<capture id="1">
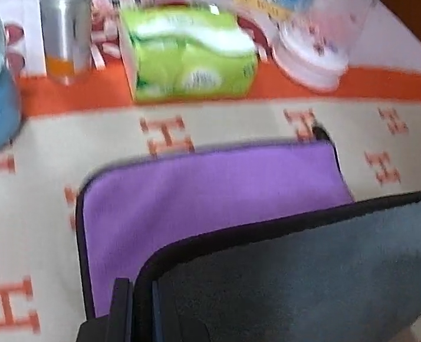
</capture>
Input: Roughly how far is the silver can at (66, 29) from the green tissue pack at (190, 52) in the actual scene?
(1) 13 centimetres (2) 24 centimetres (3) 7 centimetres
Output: (1)
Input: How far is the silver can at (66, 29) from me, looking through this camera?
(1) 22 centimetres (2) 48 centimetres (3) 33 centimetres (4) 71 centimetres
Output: (3)
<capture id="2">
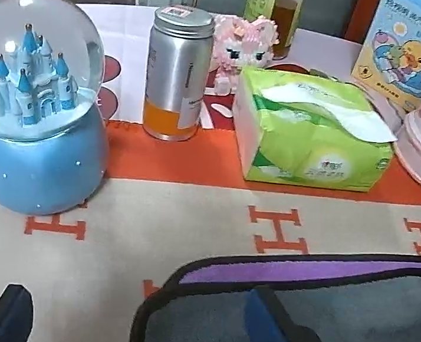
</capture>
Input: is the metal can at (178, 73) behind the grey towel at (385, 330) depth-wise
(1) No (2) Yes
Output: (2)
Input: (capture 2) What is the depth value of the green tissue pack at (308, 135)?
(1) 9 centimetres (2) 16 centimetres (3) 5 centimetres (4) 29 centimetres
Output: (4)
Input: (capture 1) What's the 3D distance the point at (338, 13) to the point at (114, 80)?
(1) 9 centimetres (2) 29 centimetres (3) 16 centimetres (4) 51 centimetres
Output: (2)
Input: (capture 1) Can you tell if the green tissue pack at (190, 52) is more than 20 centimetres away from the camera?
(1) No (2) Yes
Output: (2)
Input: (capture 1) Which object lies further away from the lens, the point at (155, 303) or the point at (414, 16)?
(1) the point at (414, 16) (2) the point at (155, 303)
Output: (1)
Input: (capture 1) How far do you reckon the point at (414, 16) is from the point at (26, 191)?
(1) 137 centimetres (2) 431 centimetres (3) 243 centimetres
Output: (3)
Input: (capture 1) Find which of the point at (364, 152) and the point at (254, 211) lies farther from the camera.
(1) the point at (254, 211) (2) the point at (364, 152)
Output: (2)
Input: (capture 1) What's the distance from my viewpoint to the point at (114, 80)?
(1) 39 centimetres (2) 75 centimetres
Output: (1)
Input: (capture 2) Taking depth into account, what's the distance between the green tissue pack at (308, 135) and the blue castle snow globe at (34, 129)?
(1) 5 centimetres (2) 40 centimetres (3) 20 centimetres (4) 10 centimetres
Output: (3)
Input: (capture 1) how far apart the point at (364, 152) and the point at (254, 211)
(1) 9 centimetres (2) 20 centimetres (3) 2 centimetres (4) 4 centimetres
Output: (2)
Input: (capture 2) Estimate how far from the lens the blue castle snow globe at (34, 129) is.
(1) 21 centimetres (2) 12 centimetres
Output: (1)
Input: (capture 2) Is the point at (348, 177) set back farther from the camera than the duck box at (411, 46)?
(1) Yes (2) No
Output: (2)
